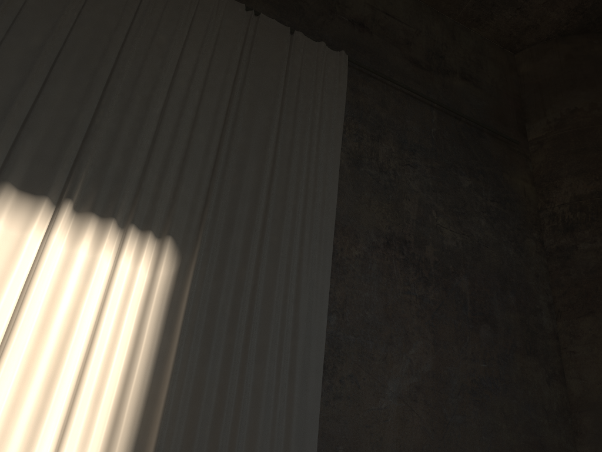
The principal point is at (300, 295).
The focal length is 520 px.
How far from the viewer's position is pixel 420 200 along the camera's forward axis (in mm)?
7708

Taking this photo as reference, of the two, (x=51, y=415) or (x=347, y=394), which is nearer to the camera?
(x=51, y=415)

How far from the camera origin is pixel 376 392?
19.6 ft

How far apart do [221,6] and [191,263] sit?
164 inches

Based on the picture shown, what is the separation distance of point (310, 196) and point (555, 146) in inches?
215

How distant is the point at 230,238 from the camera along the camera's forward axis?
5.78 m

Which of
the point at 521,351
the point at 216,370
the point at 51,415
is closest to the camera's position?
the point at 51,415

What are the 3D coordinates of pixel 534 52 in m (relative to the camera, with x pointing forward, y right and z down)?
(10.63, 4.81, -5.01)

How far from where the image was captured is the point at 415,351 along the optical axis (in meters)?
6.49

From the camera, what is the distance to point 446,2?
33.2 feet

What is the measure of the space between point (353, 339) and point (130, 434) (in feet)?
9.05

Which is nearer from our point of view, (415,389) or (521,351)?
(415,389)

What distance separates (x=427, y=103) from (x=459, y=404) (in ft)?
17.1

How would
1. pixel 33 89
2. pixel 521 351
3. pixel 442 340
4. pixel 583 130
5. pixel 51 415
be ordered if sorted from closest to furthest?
pixel 51 415 → pixel 33 89 → pixel 442 340 → pixel 521 351 → pixel 583 130

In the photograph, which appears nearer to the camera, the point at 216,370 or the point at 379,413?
the point at 216,370

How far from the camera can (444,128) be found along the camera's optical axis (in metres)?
8.74

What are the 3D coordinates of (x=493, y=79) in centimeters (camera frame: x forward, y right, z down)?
(1012, 377, -423)

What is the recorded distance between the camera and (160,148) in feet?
19.3

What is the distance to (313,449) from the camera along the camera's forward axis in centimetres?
521

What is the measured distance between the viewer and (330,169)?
693 centimetres

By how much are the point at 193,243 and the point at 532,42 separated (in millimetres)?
9112

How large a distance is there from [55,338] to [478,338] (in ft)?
17.2

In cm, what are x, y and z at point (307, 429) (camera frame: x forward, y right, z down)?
(527, 6, 136)
